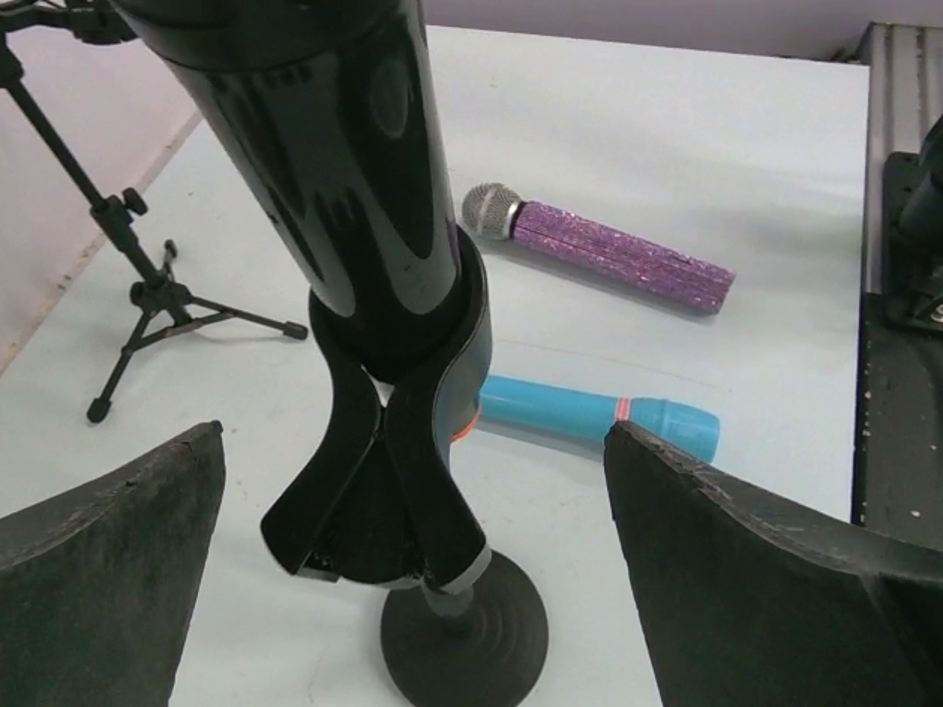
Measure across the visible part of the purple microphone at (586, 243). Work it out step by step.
Physical size: about 23.5 cm
Edge pixels: (463, 201), (727, 291)
Size in pixels = sqrt((727 - 463)^2 + (291 - 201)^2) = 279 px
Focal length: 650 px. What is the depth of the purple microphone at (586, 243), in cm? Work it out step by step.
Depth = focal length * physical size / size in pixels = 650 * 23.5 / 279 = 54.7 cm
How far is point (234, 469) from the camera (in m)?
0.513
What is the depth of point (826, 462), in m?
0.456
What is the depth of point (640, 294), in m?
0.551
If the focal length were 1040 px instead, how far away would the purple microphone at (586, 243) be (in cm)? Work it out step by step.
Depth = focal length * physical size / size in pixels = 1040 * 23.5 / 279 = 87.6 cm
